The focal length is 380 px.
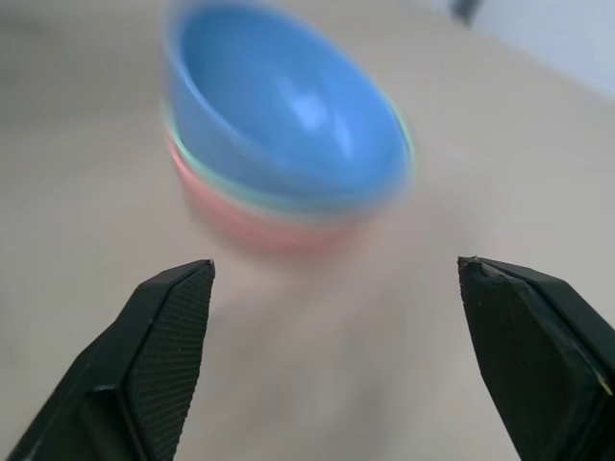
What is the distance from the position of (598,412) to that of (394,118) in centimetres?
21.7

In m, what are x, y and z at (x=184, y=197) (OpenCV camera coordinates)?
(-0.071, -0.020, 0.228)

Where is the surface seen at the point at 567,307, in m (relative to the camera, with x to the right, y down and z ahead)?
(0.047, 0.014, 0.067)

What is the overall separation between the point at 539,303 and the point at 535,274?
1.1 cm

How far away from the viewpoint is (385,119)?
0.25 meters

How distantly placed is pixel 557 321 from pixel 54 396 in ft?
0.27

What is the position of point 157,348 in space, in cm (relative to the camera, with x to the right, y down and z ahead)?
(-2.5, 2.1, 6.6)

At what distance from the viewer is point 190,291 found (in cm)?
8.4

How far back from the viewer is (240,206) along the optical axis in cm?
19.5

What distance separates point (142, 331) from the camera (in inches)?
2.52

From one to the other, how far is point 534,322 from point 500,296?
11 mm

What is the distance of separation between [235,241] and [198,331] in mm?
130

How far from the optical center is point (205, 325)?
0.306 ft

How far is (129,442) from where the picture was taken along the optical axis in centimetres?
6.0

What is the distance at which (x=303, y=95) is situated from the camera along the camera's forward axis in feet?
0.83

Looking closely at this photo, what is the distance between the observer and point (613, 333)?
0.06 meters

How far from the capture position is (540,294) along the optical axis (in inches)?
2.82
